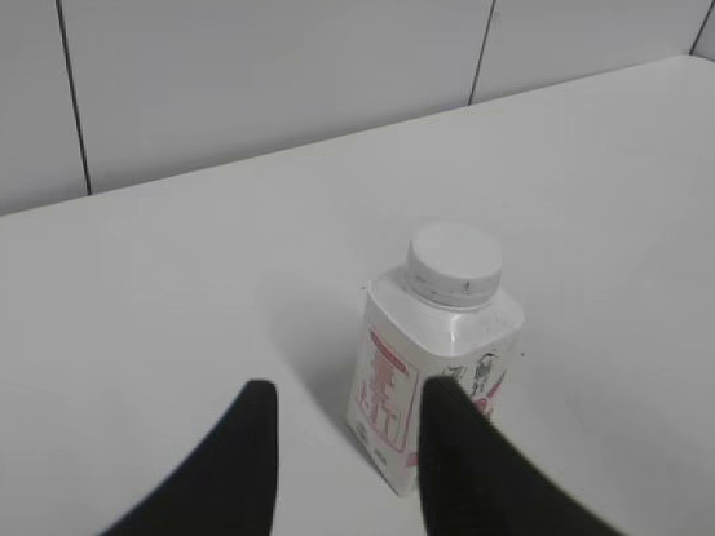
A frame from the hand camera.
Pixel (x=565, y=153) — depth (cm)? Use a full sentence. Pixel (x=565, y=153) sits 60.3 cm from the camera.
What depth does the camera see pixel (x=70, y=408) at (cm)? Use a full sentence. The range from the camera to pixel (x=70, y=408) is 33.2 cm.
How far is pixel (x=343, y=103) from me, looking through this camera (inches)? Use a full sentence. The estimated depth of pixel (x=343, y=103) from the camera is 22.9 in.
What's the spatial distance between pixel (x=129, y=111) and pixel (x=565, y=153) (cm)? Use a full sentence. The vector from pixel (x=129, y=111) to pixel (x=565, y=153) has a length of 39.0 cm.
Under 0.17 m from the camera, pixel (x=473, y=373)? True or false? False
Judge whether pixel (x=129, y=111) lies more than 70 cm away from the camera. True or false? False
